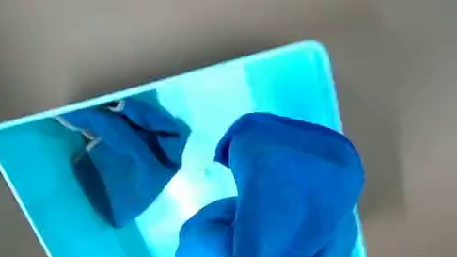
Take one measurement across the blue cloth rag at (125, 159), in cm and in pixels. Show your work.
Actual size: about 13.5 cm
Opposite edges: (76, 175), (185, 140)
Size in the image = sqrt((185 - 76)^2 + (175 - 140)^2) = 114 px
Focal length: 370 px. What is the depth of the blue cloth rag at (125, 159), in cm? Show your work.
Distance = focal length * actual size / size in the image = 370 * 13.5 / 114 = 43.8 cm
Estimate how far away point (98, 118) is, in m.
0.378
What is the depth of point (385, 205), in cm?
43.1
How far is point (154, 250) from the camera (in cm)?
48.8
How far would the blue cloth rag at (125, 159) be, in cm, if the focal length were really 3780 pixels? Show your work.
Distance = focal length * actual size / size in the image = 3780 * 13.5 / 114 = 447.6 cm
